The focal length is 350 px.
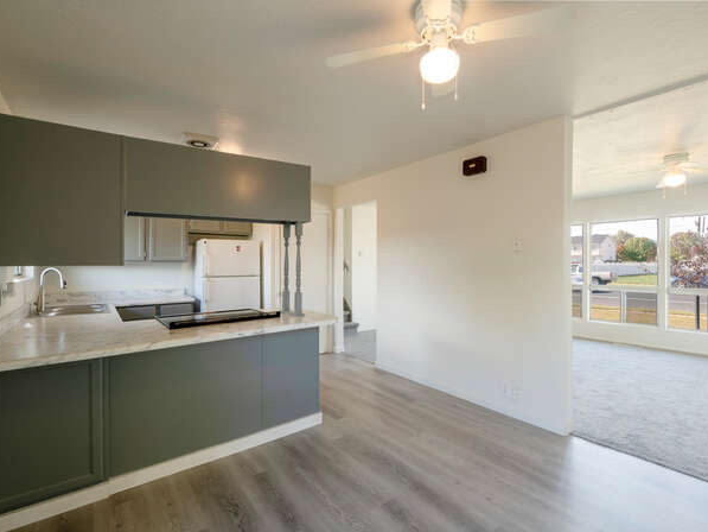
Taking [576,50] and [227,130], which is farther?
[227,130]

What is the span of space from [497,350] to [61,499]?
312 cm

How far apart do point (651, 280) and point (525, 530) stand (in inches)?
213

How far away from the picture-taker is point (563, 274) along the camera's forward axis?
2621 millimetres

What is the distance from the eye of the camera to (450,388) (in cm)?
351

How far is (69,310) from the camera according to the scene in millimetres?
3838

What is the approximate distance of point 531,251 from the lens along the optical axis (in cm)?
282

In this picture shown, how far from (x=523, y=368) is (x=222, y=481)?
2.39 meters

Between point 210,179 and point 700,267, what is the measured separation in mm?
6568

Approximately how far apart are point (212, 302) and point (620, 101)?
4492mm

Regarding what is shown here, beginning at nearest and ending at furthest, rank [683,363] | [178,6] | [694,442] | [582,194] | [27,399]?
[178,6] < [27,399] < [694,442] < [683,363] < [582,194]

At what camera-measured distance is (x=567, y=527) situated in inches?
67.1

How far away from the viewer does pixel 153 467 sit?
220 cm

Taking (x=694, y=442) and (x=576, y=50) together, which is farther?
(x=694, y=442)

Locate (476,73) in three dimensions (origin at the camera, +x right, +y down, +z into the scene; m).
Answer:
(0.73, -1.15, 2.05)

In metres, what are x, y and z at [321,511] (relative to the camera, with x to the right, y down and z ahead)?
(-0.17, 1.33, 1.90)

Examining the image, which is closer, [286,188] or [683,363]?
[286,188]

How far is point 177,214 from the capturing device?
7.92 ft

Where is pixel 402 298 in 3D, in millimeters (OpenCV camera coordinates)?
(590, 390, 4147)

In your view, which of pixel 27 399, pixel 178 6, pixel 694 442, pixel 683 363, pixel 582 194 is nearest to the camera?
pixel 178 6

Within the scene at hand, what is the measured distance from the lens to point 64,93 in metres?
2.39

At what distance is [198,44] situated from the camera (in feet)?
6.05

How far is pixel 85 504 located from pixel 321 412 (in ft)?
5.37
